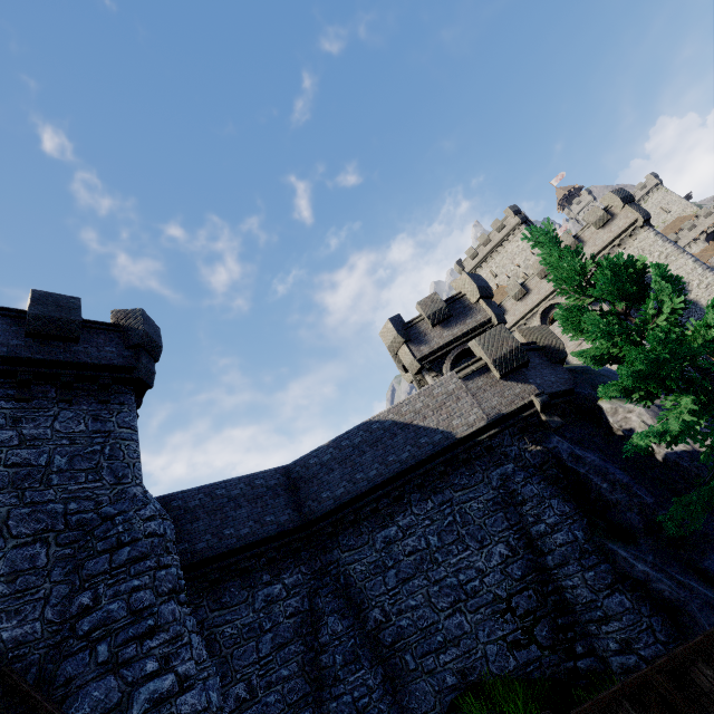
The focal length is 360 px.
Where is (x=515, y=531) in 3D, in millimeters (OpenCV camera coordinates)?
(5507, 6048, 12367)

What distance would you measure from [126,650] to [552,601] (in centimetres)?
1175

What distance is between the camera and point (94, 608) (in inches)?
329

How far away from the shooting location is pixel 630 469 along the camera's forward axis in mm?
11797

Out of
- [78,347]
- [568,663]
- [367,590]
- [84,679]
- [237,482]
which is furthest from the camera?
[237,482]

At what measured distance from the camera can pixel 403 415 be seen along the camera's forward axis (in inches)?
585

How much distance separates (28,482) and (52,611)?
3276 mm

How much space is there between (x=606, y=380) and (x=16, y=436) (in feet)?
66.8

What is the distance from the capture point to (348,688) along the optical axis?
10906 millimetres

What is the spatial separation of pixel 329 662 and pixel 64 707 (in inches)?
283

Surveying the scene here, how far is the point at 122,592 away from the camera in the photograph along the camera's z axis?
8.70 m

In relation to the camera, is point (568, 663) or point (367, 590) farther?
point (367, 590)

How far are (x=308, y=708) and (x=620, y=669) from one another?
900cm

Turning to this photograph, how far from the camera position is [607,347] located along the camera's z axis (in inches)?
372

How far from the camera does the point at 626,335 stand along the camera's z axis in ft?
30.0

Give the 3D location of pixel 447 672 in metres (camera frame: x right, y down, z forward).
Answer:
(2.89, 10.03, 11.36)

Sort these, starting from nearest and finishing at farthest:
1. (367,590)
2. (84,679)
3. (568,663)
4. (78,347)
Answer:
(84,679) < (568,663) < (78,347) < (367,590)

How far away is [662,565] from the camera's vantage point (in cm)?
956

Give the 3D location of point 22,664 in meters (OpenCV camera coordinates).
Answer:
(-6.92, 6.36, 7.39)

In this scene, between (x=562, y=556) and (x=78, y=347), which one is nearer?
(x=562, y=556)

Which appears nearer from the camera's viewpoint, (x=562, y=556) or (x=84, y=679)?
(x=84, y=679)

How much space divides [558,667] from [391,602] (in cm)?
522

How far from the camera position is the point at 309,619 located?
12.6 m
